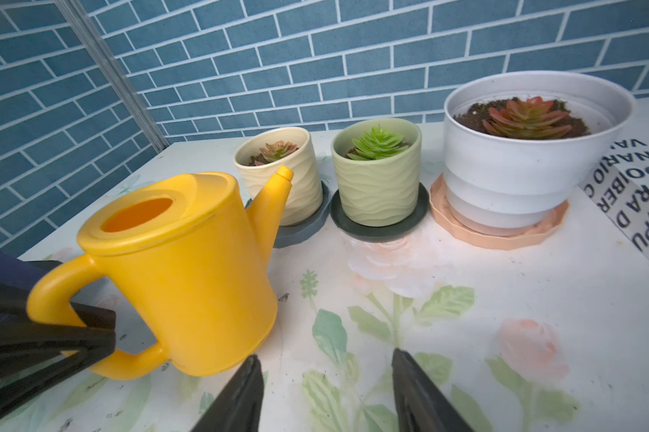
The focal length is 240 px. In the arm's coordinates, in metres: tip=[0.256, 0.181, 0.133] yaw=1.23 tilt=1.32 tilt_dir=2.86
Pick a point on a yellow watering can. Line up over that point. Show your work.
Yellow watering can: at (181, 248)
Where the gripper would land: below the picture
Offset right in the picture ≈ -0.077 m
Offset up in the picture ≈ 0.055 m
Picture right, in the arm's axes = (cos(yaw), sin(yaw)) = (cos(1.23), sin(1.23)) = (0.334, 0.942)
Picture up, in the arm's axes = (-sin(yaw), cos(yaw)) = (-0.942, 0.334)
Move = offset right * picture right + offset up * picture up = -0.077 * (0.334, 0.942) + 0.055 * (-0.942, 0.334) = (-0.078, -0.054) m
Target = tip + move = (0.256, 0.181) + (-0.078, -0.054) = (0.178, 0.127) m
Distance to move = sqrt((-0.078)^2 + (-0.054)^2) = 0.095 m
Lined up before the move (within 0.02 m)? 0.095 >= 0.02, so no
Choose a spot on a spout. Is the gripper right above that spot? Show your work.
Spout: at (265, 209)
Where the gripper would land: below the picture
Offset right in the picture ≈ -0.053 m
Offset up in the picture ≈ 0.123 m
Picture right, in the arm's axes = (cos(yaw), sin(yaw)) = (cos(1.23), sin(1.23)) = (0.334, 0.942)
Picture up, in the arm's axes = (-sin(yaw), cos(yaw)) = (-0.942, 0.334)
Move = offset right * picture right + offset up * picture up = -0.053 * (0.334, 0.942) + 0.123 * (-0.942, 0.334) = (-0.134, -0.009) m
Target = tip + move = (0.256, 0.181) + (-0.134, -0.009) = (0.122, 0.172) m
Distance to move = sqrt((-0.134)^2 + (-0.009)^2) = 0.134 m
Lined up (within 0.02 m)? 0.134 >= 0.02, so no
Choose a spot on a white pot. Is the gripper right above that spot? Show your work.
White pot: at (508, 179)
Where the gripper would land: below the picture
Offset right in the picture ≈ 0.151 m
Offset up in the picture ≈ 0.140 m
Picture right, in the arm's axes = (cos(yaw), sin(yaw)) = (cos(1.23), sin(1.23)) = (0.334, 0.942)
Picture up, in the arm's axes = (-sin(yaw), cos(yaw)) = (-0.942, 0.334)
Move = offset right * picture right + offset up * picture up = 0.151 * (0.334, 0.942) + 0.140 * (-0.942, 0.334) = (-0.081, 0.189) m
Target = tip + move = (0.256, 0.181) + (-0.081, 0.189) = (0.175, 0.370) m
Distance to move = sqrt((-0.081)^2 + 0.189^2) = 0.206 m
Lined up (within 0.02 m)? 0.206 >= 0.02, so no
